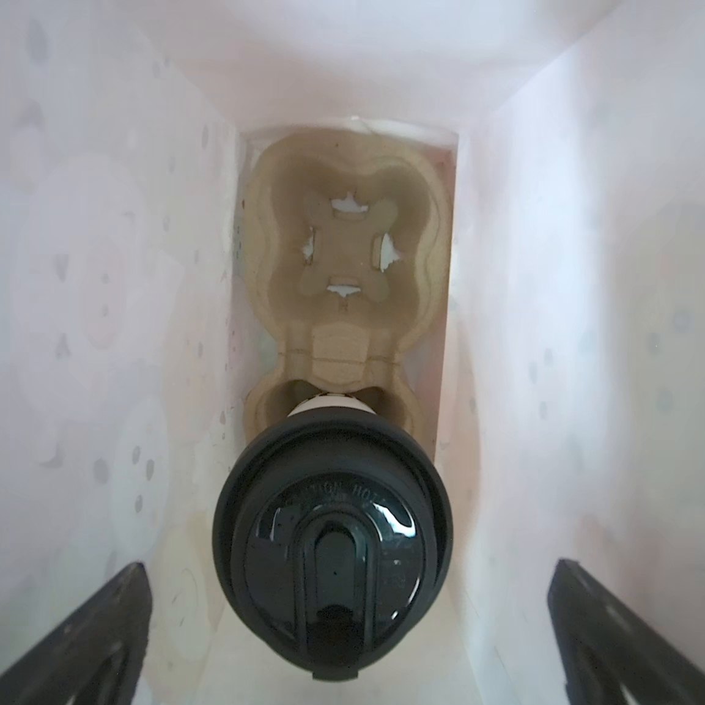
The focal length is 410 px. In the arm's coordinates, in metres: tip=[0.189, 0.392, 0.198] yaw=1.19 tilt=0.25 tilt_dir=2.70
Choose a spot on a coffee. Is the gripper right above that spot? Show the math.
Coffee: at (331, 558)
Where the gripper would land: (341, 483)
Error right in the picture ≈ -0.004 m
Error up in the picture ≈ -0.024 m
Picture right, in the arm's axes = (cos(yaw), sin(yaw)) = (cos(1.19), sin(1.19)) = (0.372, 0.928)
Picture up, in the arm's axes = (-sin(yaw), cos(yaw)) = (-0.928, 0.372)
Move = error right × picture right + error up × picture up = -0.004 × (0.372, 0.928) + (-0.024) × (-0.928, 0.372) = (0.021, -0.013) m
Goal = tip + move = (0.189, 0.392) + (0.021, -0.013) = (0.210, 0.379) m
Distance to move = √(0.021² + (-0.013)²) = 0.025 m
Lined up (within 0.02 m)? 0.025 ≥ 0.02, so no
